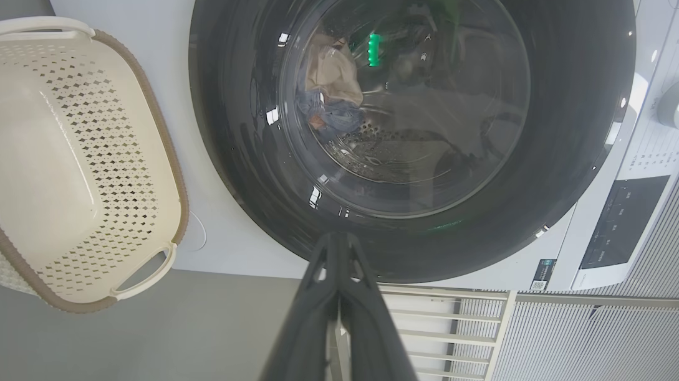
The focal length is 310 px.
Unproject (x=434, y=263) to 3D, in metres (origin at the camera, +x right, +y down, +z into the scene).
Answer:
(0.125, 0.095, 0.393)

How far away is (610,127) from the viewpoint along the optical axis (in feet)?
0.940

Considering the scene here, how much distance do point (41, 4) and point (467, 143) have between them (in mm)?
562

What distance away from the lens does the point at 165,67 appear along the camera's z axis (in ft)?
1.237

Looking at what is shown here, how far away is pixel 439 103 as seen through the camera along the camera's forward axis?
0.357 metres

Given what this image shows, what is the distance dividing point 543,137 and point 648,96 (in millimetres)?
117

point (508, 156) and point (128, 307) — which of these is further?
point (128, 307)

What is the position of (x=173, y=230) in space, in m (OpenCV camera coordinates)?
(-0.239, 0.058, 0.438)

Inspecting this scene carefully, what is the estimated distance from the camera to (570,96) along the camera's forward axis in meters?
0.288

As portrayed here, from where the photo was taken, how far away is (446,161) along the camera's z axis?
377mm

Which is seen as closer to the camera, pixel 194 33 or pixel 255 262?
pixel 194 33

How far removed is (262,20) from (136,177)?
29.6 cm

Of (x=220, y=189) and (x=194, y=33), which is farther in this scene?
(x=220, y=189)

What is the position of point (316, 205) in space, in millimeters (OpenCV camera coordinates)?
(-30, 20, 406)

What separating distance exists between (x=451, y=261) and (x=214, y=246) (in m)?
0.378

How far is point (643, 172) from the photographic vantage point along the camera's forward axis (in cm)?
33.6

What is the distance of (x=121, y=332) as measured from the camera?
48.2cm

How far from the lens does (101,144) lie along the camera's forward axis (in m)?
0.422

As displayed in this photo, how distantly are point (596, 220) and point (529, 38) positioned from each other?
0.820ft

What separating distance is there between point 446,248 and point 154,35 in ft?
1.463

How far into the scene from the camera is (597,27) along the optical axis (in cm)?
25.6
